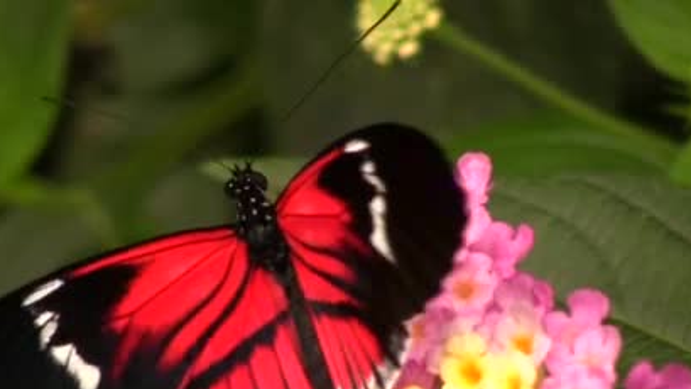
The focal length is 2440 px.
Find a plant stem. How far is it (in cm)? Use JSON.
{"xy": [546, 88], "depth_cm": 30.0}
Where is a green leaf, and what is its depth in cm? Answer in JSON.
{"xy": [659, 274], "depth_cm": 26.8}
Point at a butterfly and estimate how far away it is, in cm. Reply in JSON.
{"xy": [208, 327], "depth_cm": 26.2}
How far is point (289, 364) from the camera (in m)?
0.259
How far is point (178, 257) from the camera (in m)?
0.265
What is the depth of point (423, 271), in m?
0.246
